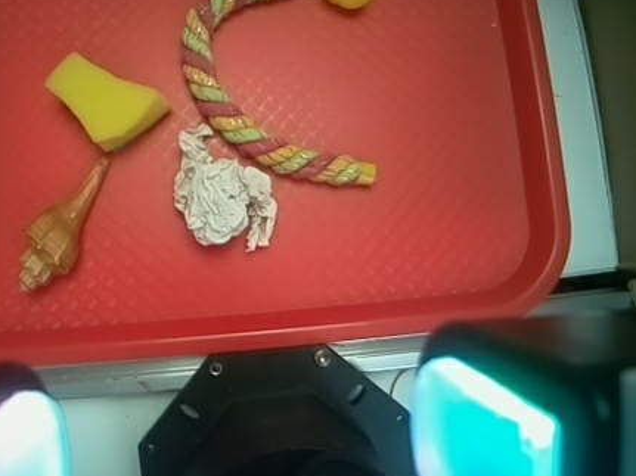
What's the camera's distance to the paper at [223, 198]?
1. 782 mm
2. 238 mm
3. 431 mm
2
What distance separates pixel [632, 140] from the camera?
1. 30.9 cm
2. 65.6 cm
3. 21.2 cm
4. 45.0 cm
1
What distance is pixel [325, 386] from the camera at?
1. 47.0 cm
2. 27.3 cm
2
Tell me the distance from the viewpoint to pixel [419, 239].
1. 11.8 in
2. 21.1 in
1
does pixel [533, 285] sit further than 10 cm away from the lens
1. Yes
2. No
1
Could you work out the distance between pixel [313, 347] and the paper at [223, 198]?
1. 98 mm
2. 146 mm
1
